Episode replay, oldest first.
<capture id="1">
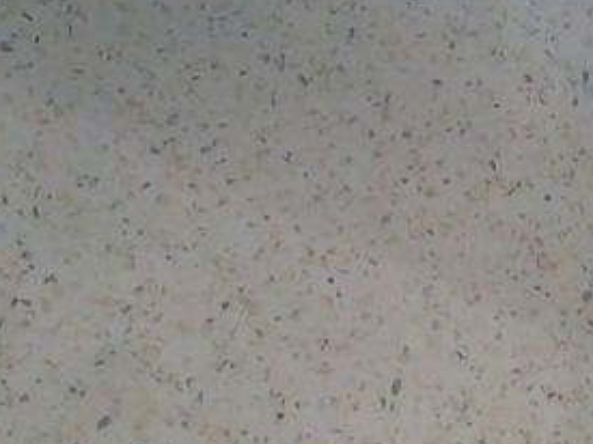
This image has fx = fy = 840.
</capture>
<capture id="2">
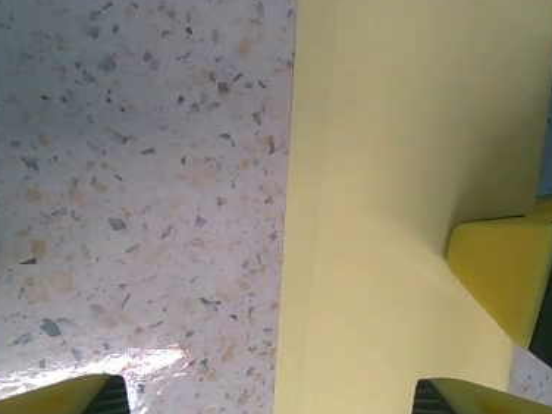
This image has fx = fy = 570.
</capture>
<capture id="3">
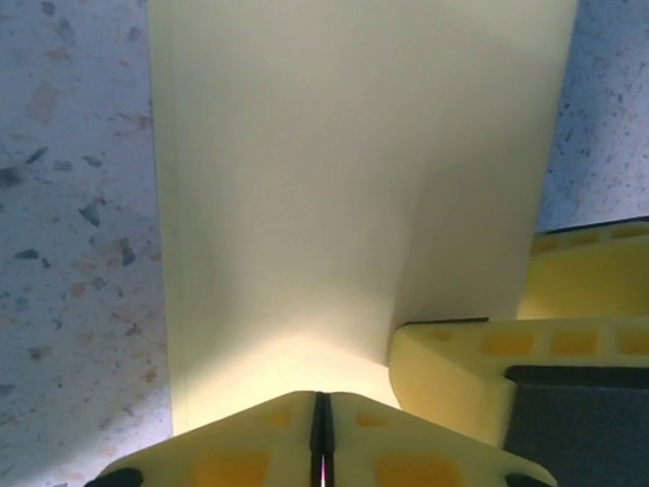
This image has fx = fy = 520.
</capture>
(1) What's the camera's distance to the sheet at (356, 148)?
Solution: 10.1 centimeters.
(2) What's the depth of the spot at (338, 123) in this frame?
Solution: 9.8 centimeters.
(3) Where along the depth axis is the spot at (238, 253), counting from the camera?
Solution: 9.7 centimeters.
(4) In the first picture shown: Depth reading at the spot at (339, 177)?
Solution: 28.0 centimeters.
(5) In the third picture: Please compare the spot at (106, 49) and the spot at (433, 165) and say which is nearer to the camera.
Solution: The spot at (106, 49).
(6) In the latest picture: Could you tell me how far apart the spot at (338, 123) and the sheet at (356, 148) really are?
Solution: 0.7 centimeters.
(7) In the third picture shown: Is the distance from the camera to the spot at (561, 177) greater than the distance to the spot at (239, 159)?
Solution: Yes.
